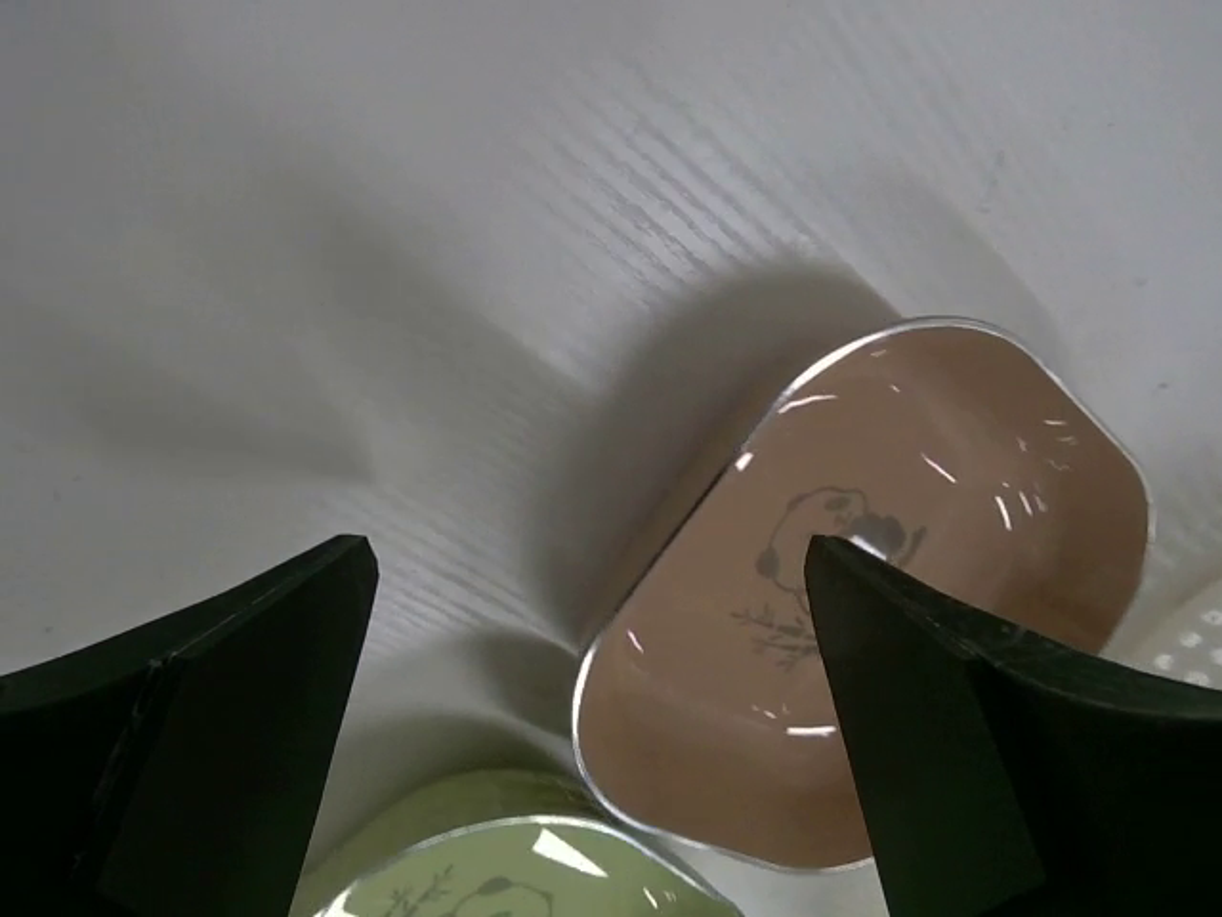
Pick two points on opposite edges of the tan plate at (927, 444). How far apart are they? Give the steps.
True size ≈ 14.7 cm
Edges: (630, 822), (1070, 395)
Size in the image = √((1070 − 630)² + (822 − 395)²) = 613 px
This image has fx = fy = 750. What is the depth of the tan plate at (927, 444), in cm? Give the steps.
Depth = focal length × true size / size in the image = 750 × 14.7 / 613 = 18.0 cm
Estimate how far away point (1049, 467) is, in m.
0.199
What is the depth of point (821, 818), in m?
0.221
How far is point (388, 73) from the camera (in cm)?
13.4
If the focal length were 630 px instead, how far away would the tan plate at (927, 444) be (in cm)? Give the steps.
Depth = focal length × true size / size in the image = 630 × 14.7 / 613 = 15.1 cm
